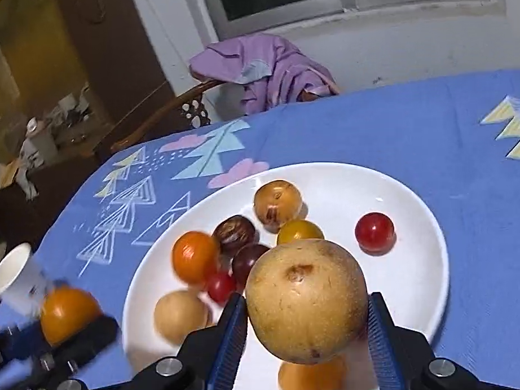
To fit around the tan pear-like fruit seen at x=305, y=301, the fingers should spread 4 centimeters.
